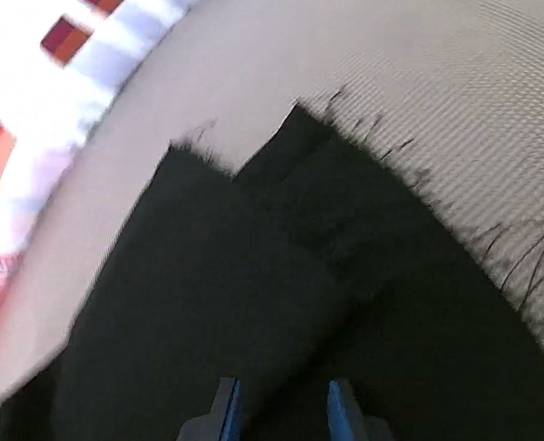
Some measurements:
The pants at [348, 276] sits 15 centimetres from the camera.
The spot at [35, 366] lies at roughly 36 centimetres from the camera.
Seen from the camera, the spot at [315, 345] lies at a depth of 14 centimetres.
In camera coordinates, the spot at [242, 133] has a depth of 25 centimetres.
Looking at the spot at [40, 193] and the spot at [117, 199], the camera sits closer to the spot at [117, 199].
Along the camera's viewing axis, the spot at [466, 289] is 12 centimetres out.
